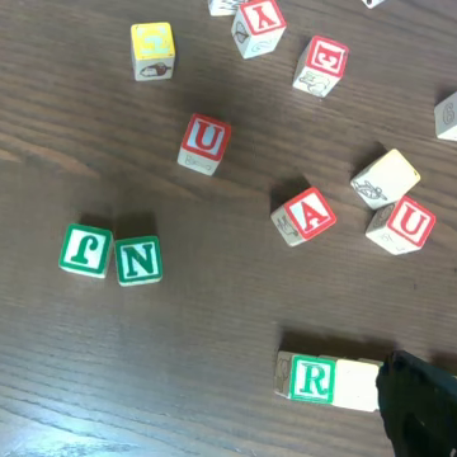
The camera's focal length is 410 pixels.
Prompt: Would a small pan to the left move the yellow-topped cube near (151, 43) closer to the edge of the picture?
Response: no

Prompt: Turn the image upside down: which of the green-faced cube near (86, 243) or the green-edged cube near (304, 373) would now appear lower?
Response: the green-faced cube

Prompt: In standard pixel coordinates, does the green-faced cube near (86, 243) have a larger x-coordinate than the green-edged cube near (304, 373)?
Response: no

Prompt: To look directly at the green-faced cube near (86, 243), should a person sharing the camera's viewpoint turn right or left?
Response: left

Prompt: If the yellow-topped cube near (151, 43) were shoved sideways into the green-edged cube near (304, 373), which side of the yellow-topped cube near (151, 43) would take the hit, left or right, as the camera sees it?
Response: right

